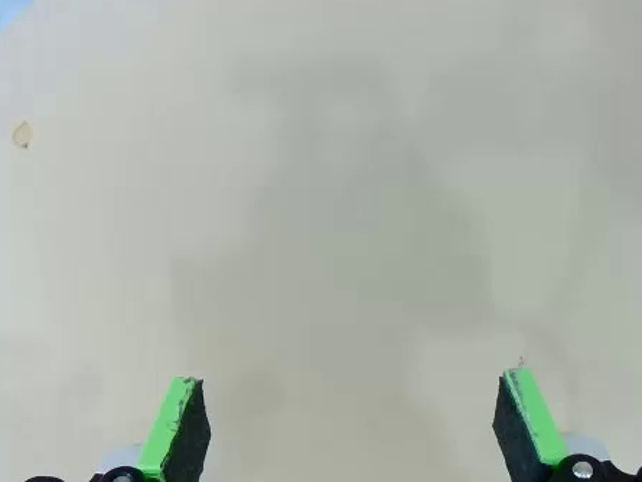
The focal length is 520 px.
The point at [564, 394] lies at roughly 23.1 cm from the camera.
A string stretched from the point at [358, 455] to the point at [5, 358] would measure 22.4 cm.
The distance of the point at [237, 196] from the point at [564, 394] is about 19.5 cm.
